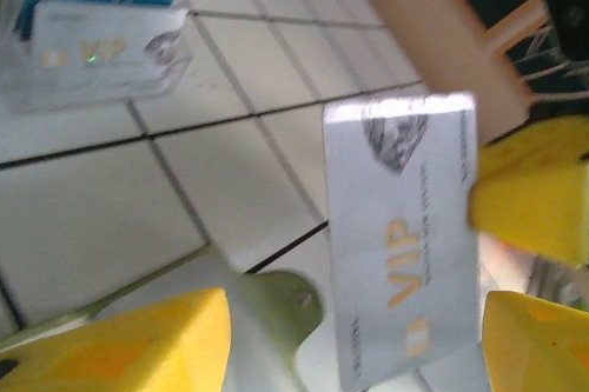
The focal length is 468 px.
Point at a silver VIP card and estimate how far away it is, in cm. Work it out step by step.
Location: (403, 235)
Endpoints: (398, 98), (412, 368)
Span in the image = √((412 − 398)² + (368 − 98)²) = 270 px
True span ≈ 8.6 cm
Depth = focal length × true span / span in the image = 468 × 8.6 / 270 = 14.9 cm
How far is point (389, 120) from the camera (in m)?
0.14
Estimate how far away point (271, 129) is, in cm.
36.8
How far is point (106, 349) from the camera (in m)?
0.07
